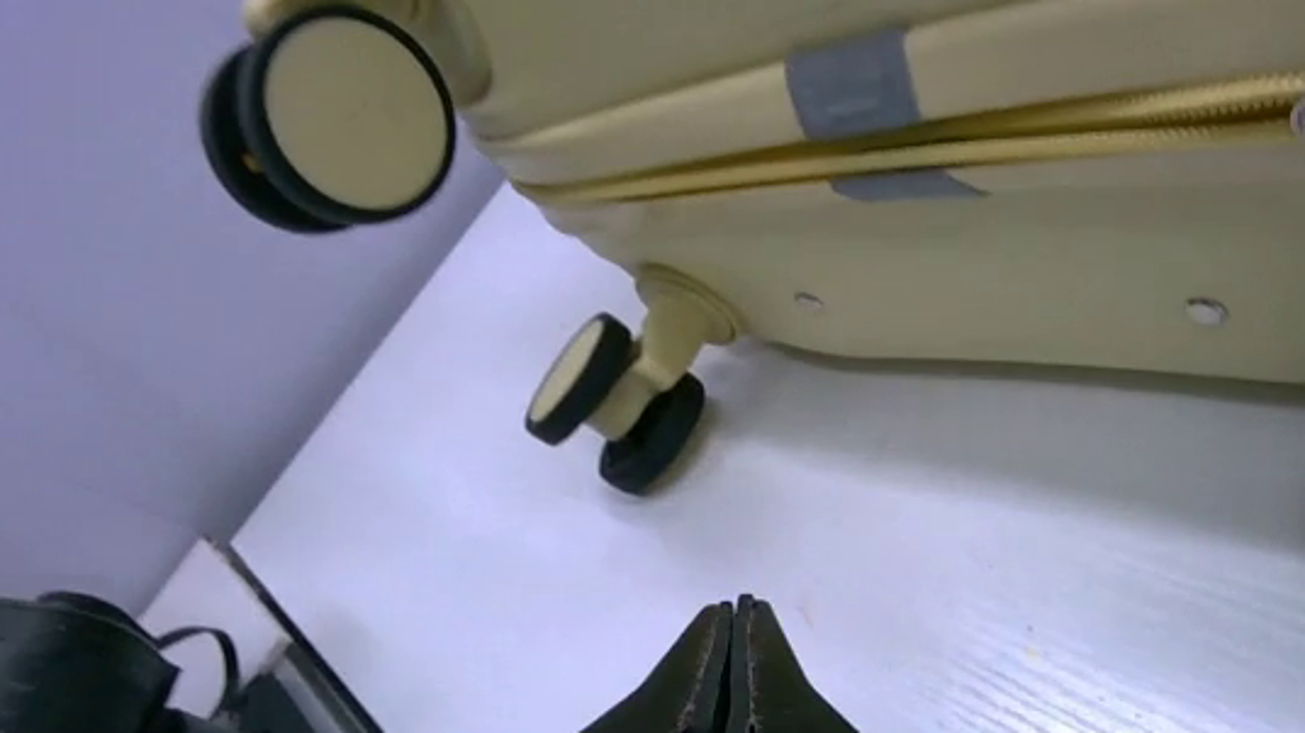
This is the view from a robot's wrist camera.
**Question:** Keeping the caster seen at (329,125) visible while masking the luggage, from which side of the image should a card slide in: right or left?
**Answer:** right

**Question:** Say the luggage is blown rightward. Does it drift toward the edge or the middle of the image?
**Answer:** the edge

**Question:** If this photo were flipped horizontally, which side would the caster be on, right or left?
**Answer:** right

